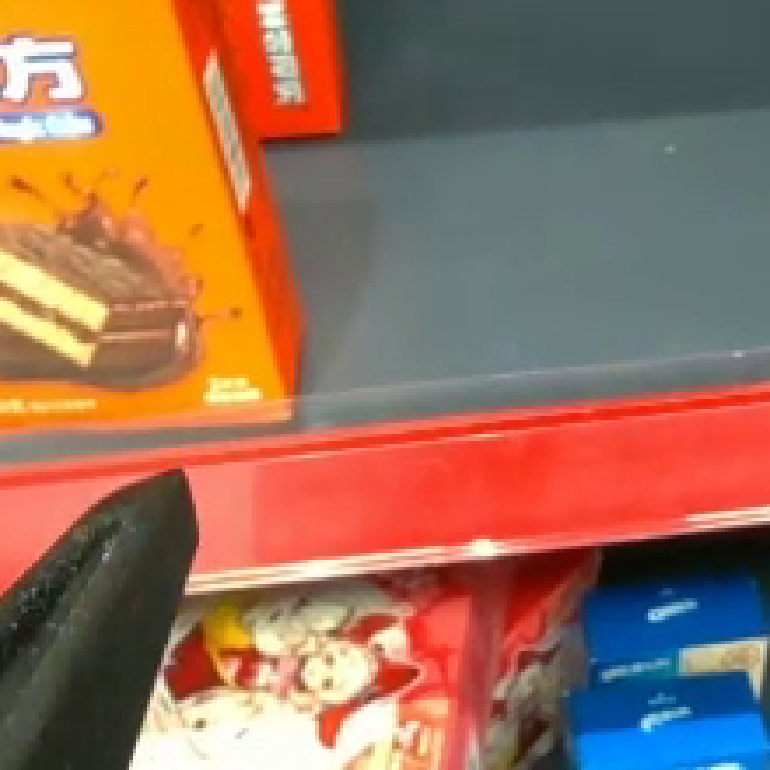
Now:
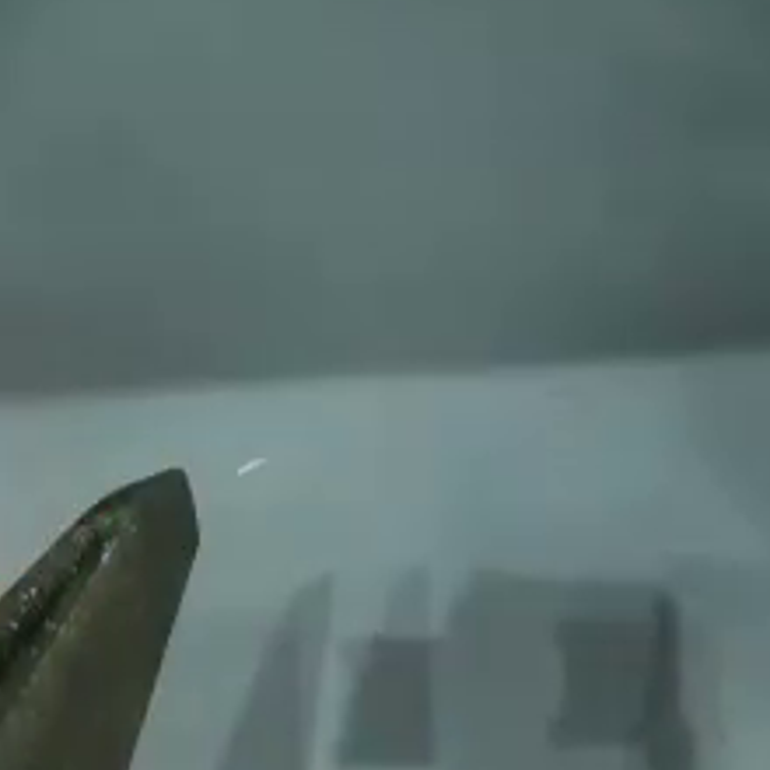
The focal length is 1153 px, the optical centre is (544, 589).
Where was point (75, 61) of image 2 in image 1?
out of view
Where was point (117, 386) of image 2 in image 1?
[574, 127]
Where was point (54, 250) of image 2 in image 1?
[511, 74]
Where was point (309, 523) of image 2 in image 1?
[716, 175]
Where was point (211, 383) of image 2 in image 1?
[632, 122]
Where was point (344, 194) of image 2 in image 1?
[683, 42]
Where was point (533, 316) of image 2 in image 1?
out of view
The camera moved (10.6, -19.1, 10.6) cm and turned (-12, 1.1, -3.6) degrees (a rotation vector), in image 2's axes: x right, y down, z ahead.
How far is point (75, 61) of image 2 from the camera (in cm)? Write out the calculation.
In image 1: out of view, so can't triangulate
Depth by eye ≈ 28.7 cm
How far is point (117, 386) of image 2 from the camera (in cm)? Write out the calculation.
In image 1: (574, 127)
Lens distortion: small
Without the rotation = (574, 127) rotated by (12, -1.1, 3.6) degrees = (595, -181)
Shift in y = -181 - 386 = -567 px
Pixels from centre = -181 - 589 = -770 px
Depth = (focal length · move down - pixels from centre · move ahead) / shift = (1153 · (-19.1) - (-770) · 10.6) / (-567) = (-22022.3 - (-8162)) / (-567) = -13860.3 / (-567) = 24.4 cm
